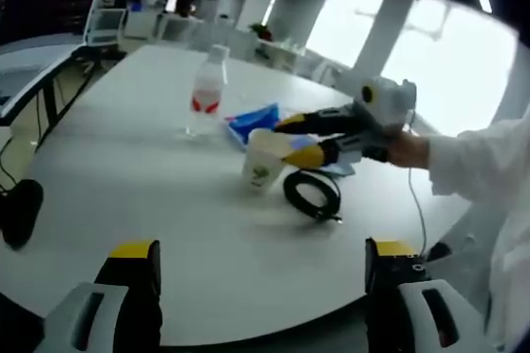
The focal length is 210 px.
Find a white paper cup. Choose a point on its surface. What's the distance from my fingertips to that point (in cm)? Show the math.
Where the fingertips would meet: pixel (251, 233), depth: about 12.4 cm
White paper cup: pixel (267, 146), depth: about 30.4 cm
Forward = object depth - fingertip depth = 30.4 - 12.4 = 18.0 cm
Right of the fingertips: about 2.0 cm
Down from the fingertips: about -6.2 cm
Total distance = sqrt(forward^2 + right^2 + down^2) = sqrt(18.0^2 + 2.0^2 + (-6.2)^2) = 19.1 cm
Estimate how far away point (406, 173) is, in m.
0.63
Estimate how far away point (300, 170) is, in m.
0.41
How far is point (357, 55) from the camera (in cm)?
288.4
